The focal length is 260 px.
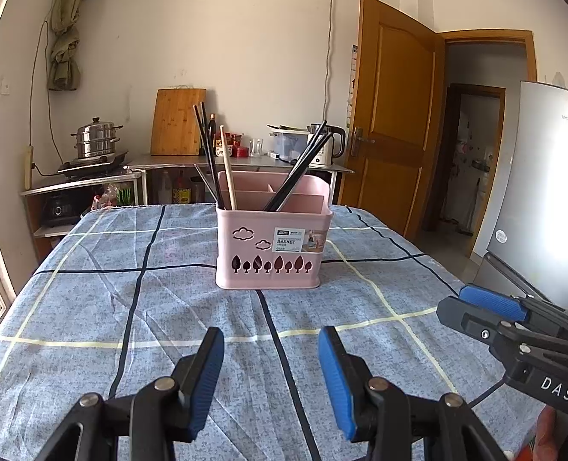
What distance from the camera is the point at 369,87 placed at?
138.0 centimetres

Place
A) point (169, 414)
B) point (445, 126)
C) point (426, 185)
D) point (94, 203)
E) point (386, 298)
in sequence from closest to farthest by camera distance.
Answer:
point (169, 414) < point (386, 298) < point (94, 203) < point (426, 185) < point (445, 126)

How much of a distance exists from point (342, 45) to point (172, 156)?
1.429 meters

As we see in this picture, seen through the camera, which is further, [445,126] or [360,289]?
[445,126]

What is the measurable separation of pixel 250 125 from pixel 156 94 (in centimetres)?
65.1

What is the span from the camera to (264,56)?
1.466m

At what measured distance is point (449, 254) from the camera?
8.217 feet

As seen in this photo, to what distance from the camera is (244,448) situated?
0.144m

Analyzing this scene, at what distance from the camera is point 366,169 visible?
159.3 centimetres

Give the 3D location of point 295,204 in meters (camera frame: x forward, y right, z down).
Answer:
(0.363, 0.016, -0.036)

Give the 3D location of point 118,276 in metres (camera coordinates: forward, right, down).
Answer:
(0.321, -0.238, 0.060)

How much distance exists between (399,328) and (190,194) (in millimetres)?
1486

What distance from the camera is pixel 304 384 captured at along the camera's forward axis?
0.211m

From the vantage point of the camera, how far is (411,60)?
136.3 centimetres

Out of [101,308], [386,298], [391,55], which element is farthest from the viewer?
[391,55]

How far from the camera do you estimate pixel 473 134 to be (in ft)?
9.410

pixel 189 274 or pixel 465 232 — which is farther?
pixel 465 232

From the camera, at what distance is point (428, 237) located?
2.870 m

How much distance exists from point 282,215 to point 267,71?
1588 mm

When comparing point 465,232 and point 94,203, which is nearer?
point 94,203

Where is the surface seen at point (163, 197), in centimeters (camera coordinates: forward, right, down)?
(146.6, -71.9, -21.8)

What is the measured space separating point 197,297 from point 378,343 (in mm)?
227

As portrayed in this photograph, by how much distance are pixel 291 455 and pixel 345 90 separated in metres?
2.023
